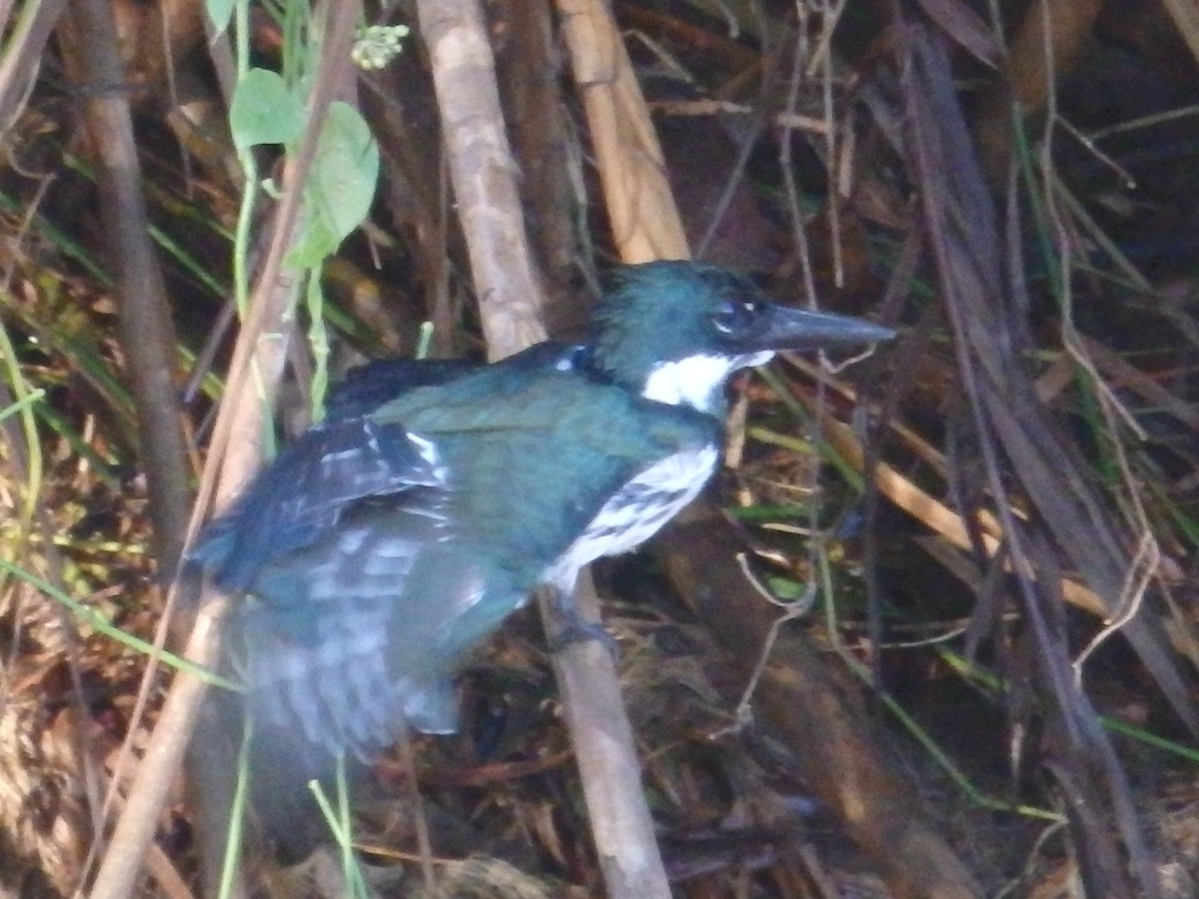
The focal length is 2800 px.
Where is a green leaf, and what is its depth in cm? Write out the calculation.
Position in the image: (343, 173)
Edge pixels: (335, 247), (349, 104)
Apparent size = √((349 − 335)² + (247 − 104)²) = 144 px
True size ≈ 5.4 cm
Distance = focal length × true size / apparent size = 2800 × 5.4 / 144 = 105.0 cm
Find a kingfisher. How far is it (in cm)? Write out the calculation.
Position in the image: (476, 505)
Edge pixels: (241, 673), (763, 295)
Apparent size = √((763 − 241)² + (673 − 295)²) = 644 px
True size ≈ 25.5 cm
Distance = focal length × true size / apparent size = 2800 × 25.5 / 644 = 110.9 cm
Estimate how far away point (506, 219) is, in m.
1.17
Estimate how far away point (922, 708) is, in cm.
139.9
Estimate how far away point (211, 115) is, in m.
1.36
